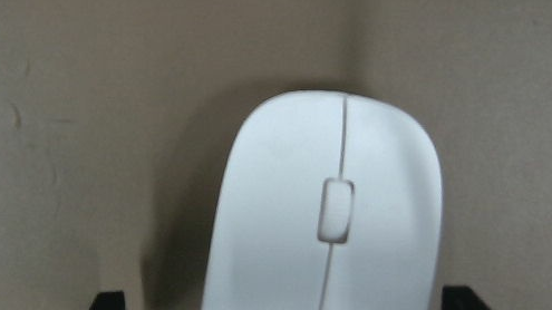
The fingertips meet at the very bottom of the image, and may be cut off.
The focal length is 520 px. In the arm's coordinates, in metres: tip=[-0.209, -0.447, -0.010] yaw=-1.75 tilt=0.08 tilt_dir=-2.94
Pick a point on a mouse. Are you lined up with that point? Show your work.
Mouse: at (320, 275)
Going straight down, the gripper lands at: (281, 304)
Offset right in the picture: about 0.006 m
Offset up in the picture: about 0.023 m
Picture right, in the arm's axes = (cos(yaw), sin(yaw)) = (cos(-1.75), sin(-1.75)) = (-0.178, -0.984)
Picture up, in the arm's axes = (-sin(yaw), cos(yaw)) = (0.984, -0.178)
Move = offset right * picture right + offset up * picture up = 0.006 * (-0.178, -0.984) + 0.023 * (0.984, -0.178) = (0.022, -0.010) m
Goal = tip + move = (-0.209, -0.447) + (0.022, -0.010) = (-0.187, -0.457) m
Distance to move = sqrt(0.022^2 + (-0.010)^2) = 0.024 m
Lined up (within 0.02 m)? 0.024 >= 0.02, so no
